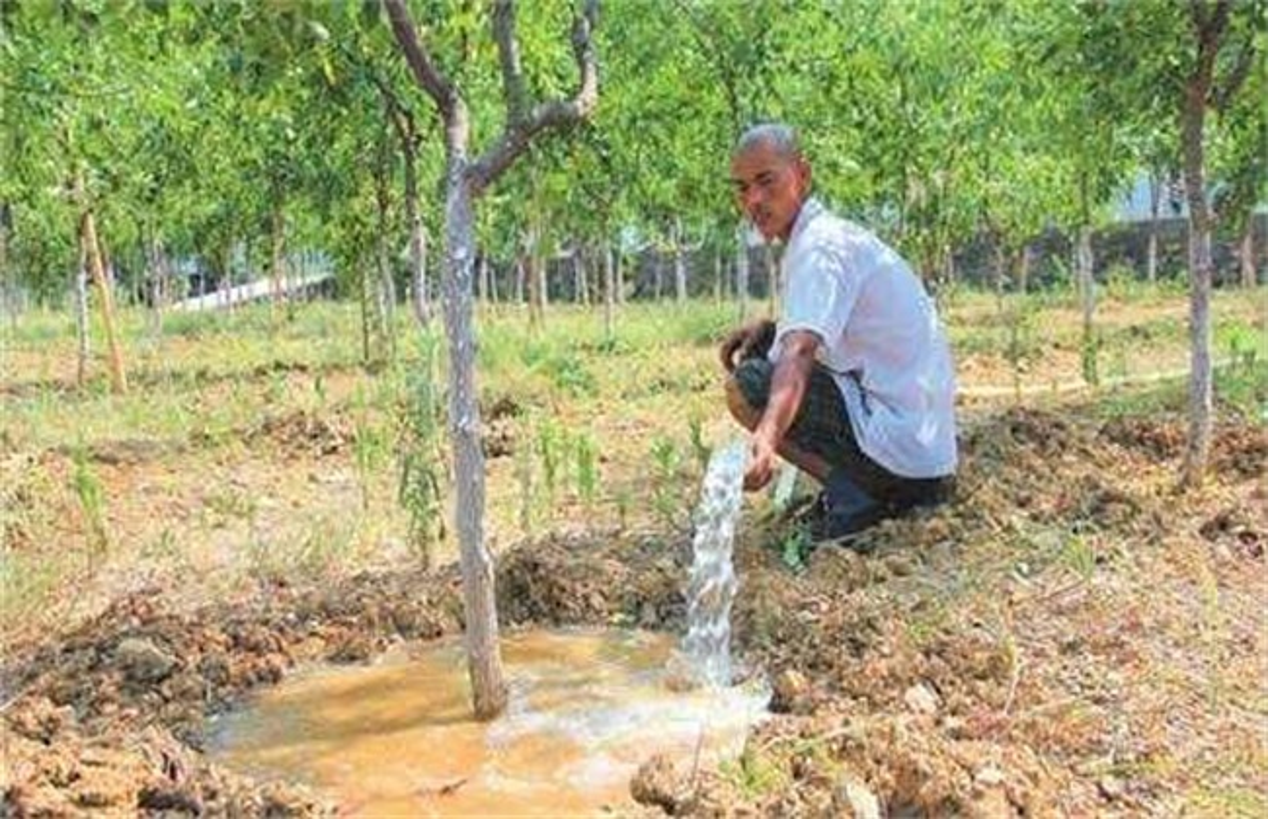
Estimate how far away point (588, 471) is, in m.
5.75
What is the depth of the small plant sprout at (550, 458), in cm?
585.2
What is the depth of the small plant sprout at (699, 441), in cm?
576.2
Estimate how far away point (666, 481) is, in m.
5.84
